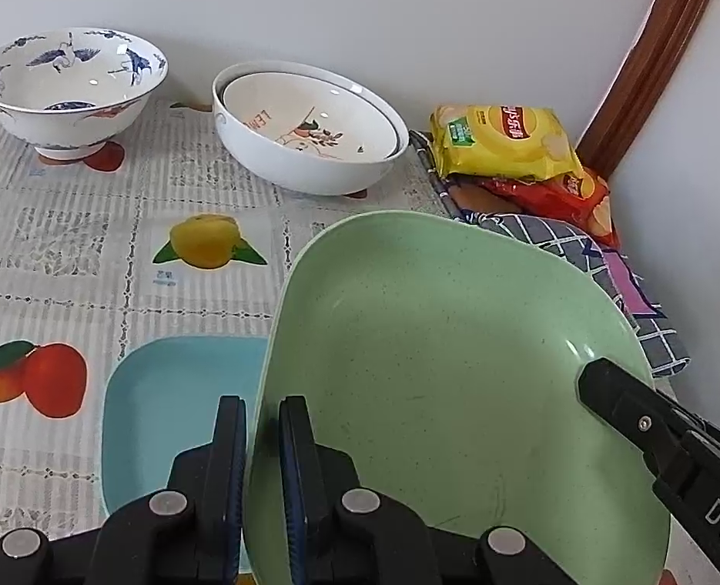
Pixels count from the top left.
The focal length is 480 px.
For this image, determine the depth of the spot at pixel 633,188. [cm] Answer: 68.4cm
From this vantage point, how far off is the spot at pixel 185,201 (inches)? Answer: 15.0in
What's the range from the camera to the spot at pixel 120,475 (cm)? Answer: 21.2cm
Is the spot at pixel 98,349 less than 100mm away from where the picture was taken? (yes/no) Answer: no
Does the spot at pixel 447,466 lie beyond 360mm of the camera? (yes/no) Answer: no
